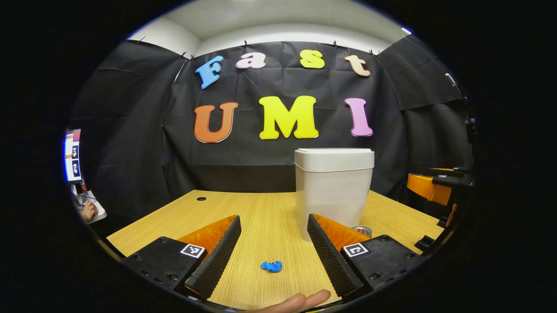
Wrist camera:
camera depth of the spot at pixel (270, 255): 0.261 meters
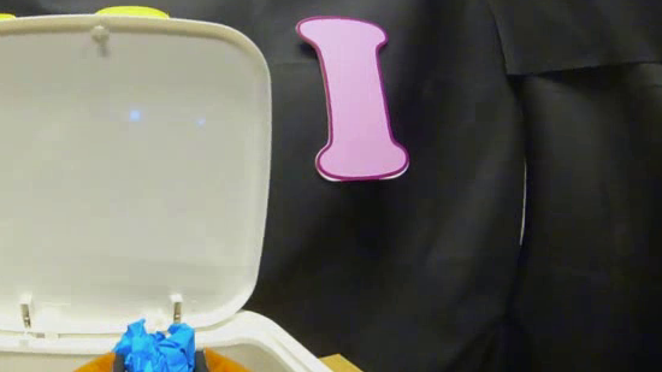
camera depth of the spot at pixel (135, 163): 0.177 meters
